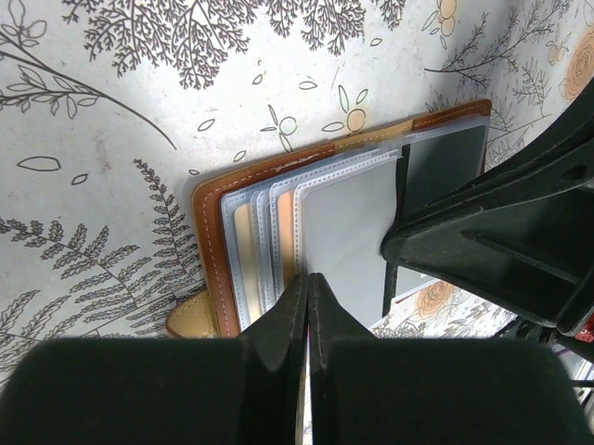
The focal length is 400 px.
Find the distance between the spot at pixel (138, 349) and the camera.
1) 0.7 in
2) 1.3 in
2

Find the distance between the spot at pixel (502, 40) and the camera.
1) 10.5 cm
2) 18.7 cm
2

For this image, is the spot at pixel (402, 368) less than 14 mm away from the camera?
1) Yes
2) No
2

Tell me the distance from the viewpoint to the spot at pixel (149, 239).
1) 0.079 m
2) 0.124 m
2

